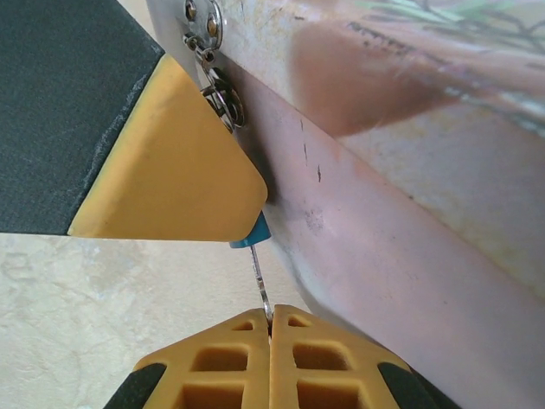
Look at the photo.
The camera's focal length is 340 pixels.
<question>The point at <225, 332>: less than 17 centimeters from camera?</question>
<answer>yes</answer>
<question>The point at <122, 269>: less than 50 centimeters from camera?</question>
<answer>yes</answer>
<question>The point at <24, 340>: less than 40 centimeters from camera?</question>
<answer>yes</answer>
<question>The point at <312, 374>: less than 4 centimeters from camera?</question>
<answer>no</answer>
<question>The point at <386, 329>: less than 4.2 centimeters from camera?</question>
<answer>no</answer>
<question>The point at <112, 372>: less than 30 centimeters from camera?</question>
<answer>yes</answer>
